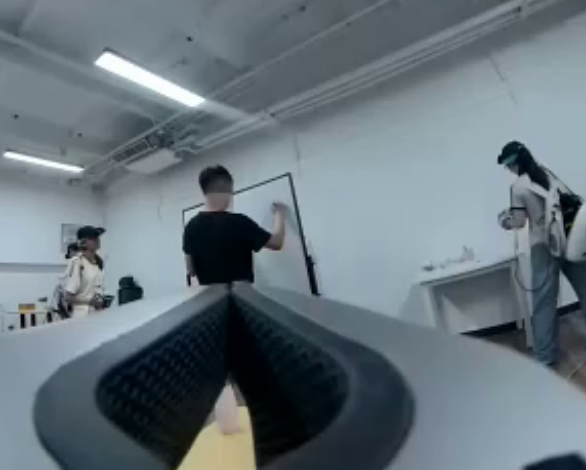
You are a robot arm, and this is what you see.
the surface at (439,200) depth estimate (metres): 3.14
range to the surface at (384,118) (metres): 3.35
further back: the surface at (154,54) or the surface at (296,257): surface at (154,54)
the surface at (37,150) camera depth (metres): 3.81
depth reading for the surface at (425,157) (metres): 3.18
